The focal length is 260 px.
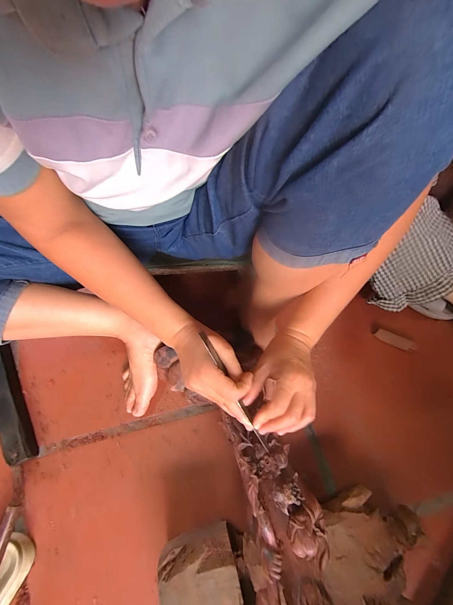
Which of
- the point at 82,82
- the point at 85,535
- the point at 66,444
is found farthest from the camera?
the point at 66,444

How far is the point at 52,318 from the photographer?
14.89 inches

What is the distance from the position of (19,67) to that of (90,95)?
0.119 feet

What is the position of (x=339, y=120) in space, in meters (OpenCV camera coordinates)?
(0.062, -0.098, 0.168)

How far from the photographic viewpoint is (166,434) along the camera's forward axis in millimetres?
445

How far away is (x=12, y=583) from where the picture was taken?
1.028 feet

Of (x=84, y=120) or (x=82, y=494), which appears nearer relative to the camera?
(x=84, y=120)

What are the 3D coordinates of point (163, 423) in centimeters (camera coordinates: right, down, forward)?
(-11.9, 22.8, 45.4)

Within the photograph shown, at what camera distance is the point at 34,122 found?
0.19 meters

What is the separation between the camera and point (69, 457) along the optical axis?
1.363 ft

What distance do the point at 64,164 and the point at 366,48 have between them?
0.21m

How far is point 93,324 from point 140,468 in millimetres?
261

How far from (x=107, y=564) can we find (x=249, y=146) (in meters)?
0.57

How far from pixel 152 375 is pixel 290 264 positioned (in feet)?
1.00

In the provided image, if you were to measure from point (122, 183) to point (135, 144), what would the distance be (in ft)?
0.13

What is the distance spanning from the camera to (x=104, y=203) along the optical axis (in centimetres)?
27.4

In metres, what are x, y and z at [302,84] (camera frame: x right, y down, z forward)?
(0.043, -0.121, 0.175)

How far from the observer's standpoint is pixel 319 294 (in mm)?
344

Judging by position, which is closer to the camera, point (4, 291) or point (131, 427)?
point (4, 291)

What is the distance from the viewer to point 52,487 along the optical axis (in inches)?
15.55

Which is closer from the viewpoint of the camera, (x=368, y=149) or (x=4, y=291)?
(x=368, y=149)

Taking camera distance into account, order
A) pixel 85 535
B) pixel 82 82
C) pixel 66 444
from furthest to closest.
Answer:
pixel 66 444 > pixel 85 535 > pixel 82 82

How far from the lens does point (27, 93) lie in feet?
0.57
